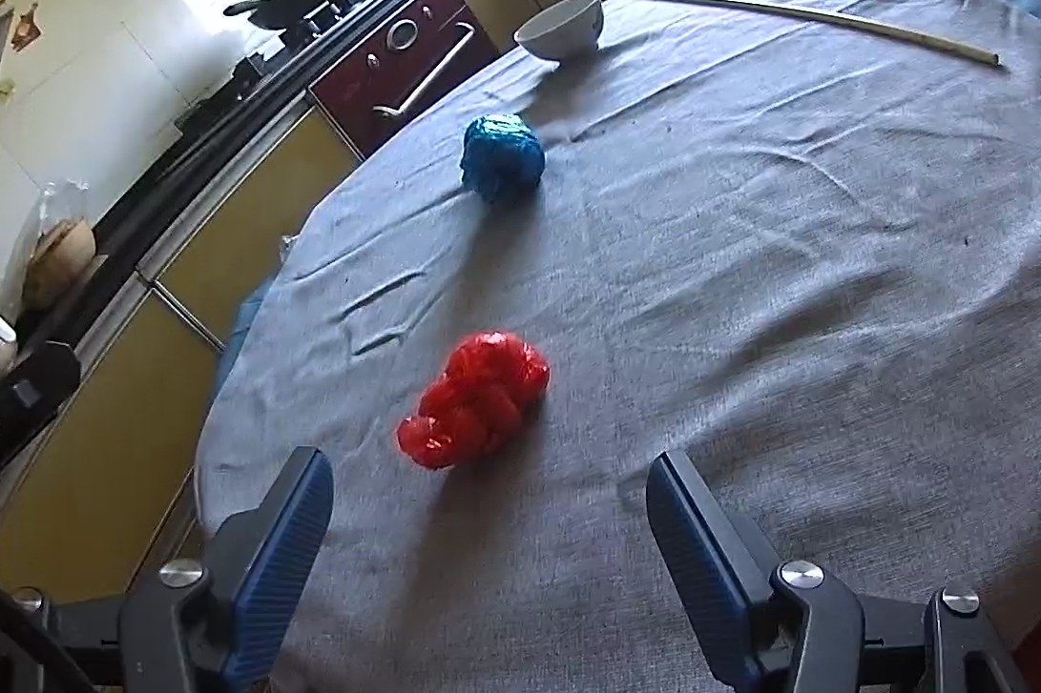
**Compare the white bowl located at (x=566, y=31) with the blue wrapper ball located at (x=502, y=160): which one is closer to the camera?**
blue wrapper ball

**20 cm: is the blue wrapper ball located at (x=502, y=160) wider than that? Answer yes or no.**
No.

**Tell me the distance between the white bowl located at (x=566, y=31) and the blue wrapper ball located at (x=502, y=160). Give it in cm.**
26.3

